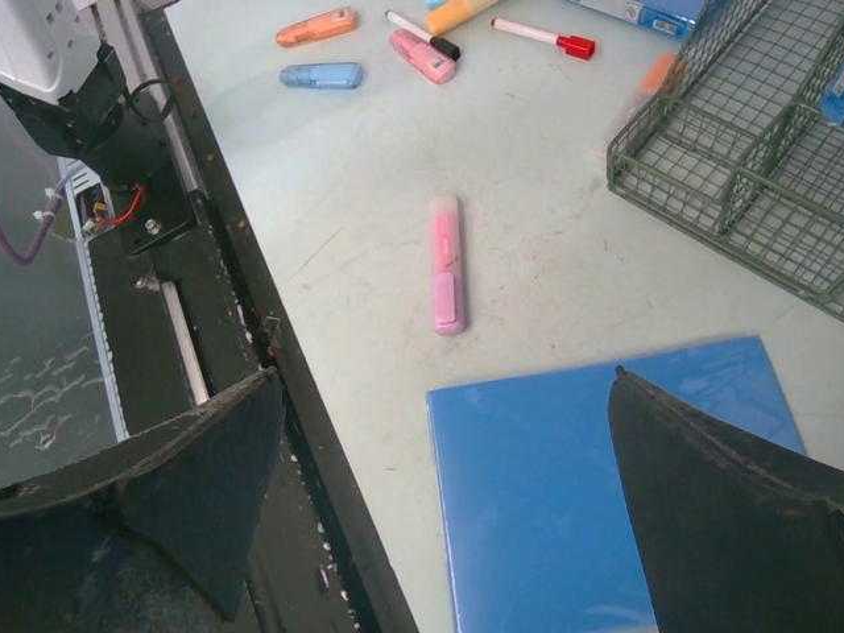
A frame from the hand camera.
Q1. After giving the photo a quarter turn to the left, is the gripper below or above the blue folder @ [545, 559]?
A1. below

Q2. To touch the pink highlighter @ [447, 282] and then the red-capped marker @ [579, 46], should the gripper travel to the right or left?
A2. right

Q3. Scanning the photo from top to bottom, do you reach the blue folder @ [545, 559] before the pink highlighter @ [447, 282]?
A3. no

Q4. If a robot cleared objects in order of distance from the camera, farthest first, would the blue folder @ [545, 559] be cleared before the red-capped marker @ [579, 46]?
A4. no

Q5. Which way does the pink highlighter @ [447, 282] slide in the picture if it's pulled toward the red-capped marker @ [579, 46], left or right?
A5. right

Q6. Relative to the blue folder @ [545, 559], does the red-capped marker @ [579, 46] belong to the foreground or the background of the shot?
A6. the background

